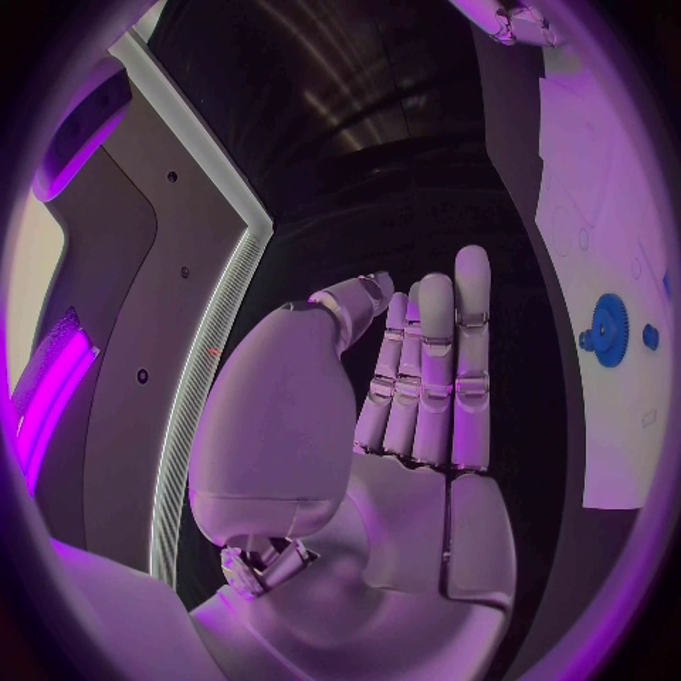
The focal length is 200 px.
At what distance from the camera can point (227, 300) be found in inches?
57.01

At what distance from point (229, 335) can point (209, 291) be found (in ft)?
1.12

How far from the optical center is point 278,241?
5.273ft

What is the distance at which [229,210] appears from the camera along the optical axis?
4.689ft

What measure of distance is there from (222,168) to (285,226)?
2.648 feet

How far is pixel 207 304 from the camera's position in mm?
1346

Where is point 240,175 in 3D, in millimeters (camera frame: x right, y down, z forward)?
(-1005, -1314, 1465)

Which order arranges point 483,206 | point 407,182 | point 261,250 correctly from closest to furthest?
point 483,206, point 407,182, point 261,250

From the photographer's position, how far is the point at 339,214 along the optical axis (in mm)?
1357

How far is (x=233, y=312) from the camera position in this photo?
1.47m

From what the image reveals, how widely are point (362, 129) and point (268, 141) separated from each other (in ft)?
2.66

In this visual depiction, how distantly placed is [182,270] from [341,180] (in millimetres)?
1444

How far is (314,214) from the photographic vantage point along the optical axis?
1.54m

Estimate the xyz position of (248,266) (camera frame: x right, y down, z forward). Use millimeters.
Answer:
(-858, -559, 1590)

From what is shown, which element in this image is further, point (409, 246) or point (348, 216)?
point (348, 216)

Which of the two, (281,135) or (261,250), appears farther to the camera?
(261,250)

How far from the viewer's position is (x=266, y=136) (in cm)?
122.6

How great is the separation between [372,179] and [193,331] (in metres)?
1.72

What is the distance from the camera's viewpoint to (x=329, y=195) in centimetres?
153.7

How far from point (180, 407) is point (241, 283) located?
38.54 inches

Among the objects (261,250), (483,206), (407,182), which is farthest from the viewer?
(261,250)

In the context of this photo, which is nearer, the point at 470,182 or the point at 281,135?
the point at 470,182

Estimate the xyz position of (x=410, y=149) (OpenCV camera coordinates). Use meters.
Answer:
(0.517, -1.178, 1.140)
